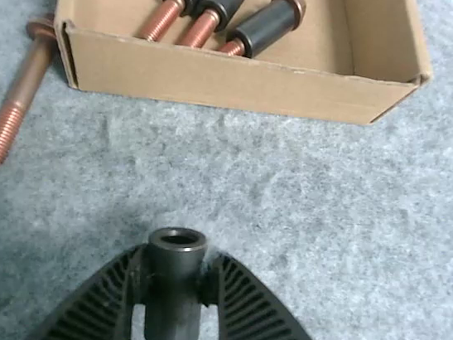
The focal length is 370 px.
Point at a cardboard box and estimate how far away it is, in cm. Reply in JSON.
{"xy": [356, 56], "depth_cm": 20.8}
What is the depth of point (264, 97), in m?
0.173
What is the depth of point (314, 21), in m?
0.215
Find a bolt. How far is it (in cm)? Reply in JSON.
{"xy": [281, 17], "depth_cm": 19.0}
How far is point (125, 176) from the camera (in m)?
0.159
